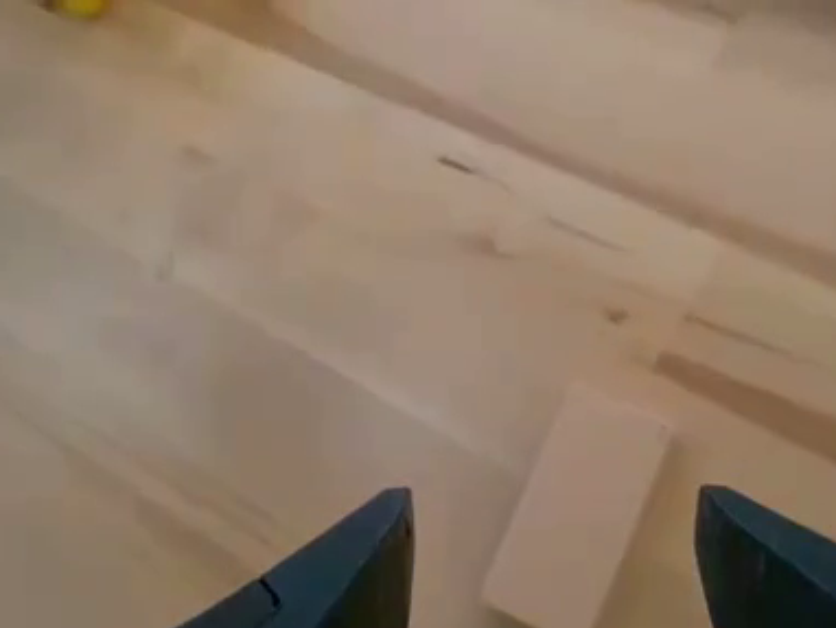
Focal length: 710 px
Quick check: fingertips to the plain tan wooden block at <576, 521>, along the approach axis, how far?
roughly 6.1 cm
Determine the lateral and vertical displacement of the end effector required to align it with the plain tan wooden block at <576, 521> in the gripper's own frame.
right by 1.0 cm, then down by 3.7 cm
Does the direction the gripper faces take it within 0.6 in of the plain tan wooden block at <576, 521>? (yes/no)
no
